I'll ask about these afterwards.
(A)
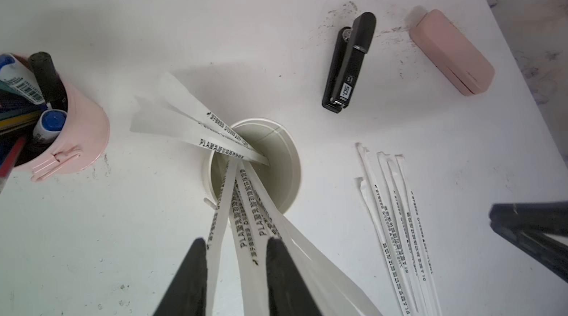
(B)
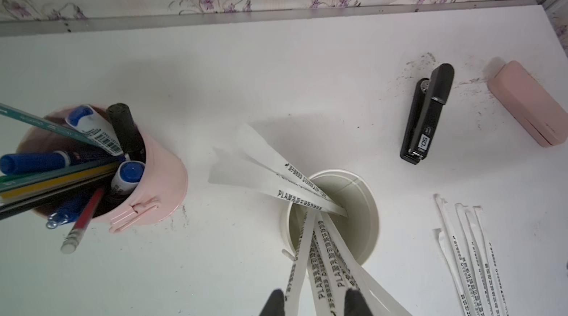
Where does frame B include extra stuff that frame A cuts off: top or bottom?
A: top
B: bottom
A
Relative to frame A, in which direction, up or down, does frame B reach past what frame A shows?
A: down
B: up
B
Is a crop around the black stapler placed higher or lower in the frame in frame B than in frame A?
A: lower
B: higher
A
